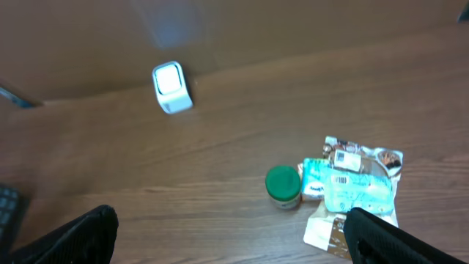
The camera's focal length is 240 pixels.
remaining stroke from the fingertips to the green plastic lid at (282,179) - 30 centimeters.
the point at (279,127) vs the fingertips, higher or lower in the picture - Higher.
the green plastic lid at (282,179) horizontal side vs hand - Right.
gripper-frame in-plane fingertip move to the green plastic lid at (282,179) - Right: 9 centimeters, down: 20 centimeters.
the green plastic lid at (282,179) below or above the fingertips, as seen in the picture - Above.
